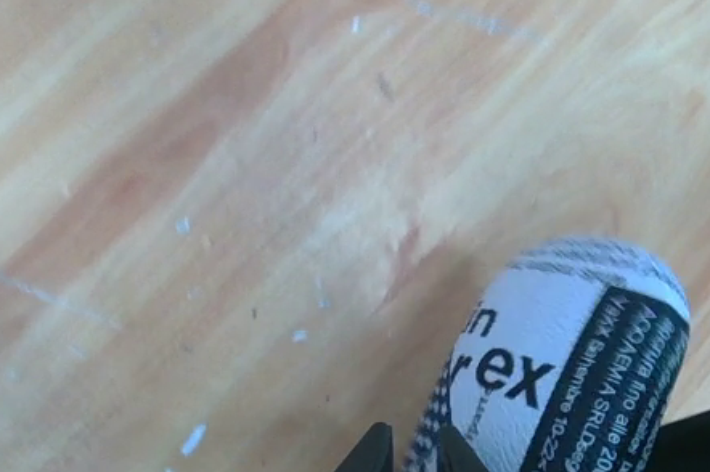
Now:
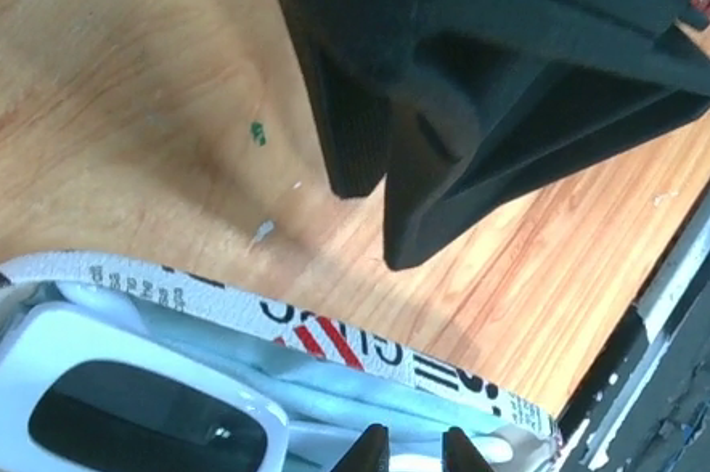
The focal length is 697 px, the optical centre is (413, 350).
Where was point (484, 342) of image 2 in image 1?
out of view
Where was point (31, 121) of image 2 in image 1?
[453, 253]
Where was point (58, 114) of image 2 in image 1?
[471, 249]
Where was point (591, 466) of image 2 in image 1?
out of view
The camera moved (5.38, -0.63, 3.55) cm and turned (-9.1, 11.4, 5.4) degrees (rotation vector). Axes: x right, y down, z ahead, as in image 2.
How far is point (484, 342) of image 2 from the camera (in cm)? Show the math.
In image 1: out of view, so can't triangulate
Depth ≈ 24.1 cm
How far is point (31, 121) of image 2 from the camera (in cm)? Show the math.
In image 1: (453, 253)
Lens distortion: small
Without the rotation = (453, 253) rotated by (9.1, -11.4, -5.4) degrees = (297, 138)
Parallax in x = 297 - 31 = 266 px
Pixels from centre = 297 - 413 = -116 px
Depth = (focal length × move right - pixels from centre × move ahead) / parallax = (697 × 5.38 - (-116) × 3.55) / 266 = (3749.86 - (-411.8)) / 266 = 4161.66 / 266 = 15.6 cm
